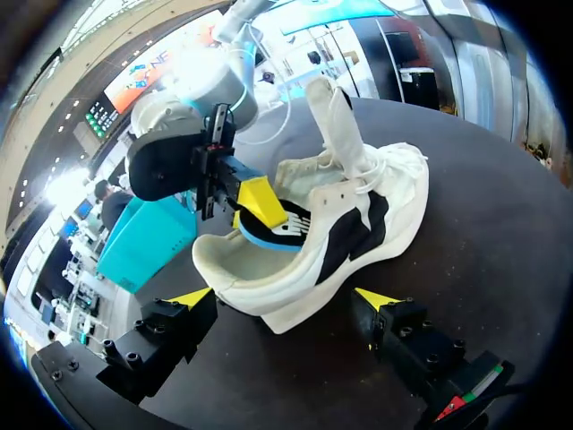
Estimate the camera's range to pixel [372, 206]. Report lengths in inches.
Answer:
Around 5.9 in.
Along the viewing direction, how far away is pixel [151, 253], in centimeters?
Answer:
Around 35.6 cm.
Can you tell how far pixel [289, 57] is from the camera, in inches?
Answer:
Around 123.9 in.
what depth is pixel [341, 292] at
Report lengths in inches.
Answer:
Around 7.2 in.
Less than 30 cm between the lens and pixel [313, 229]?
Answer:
Yes.
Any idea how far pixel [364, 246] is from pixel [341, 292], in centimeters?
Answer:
Around 6.2 cm.
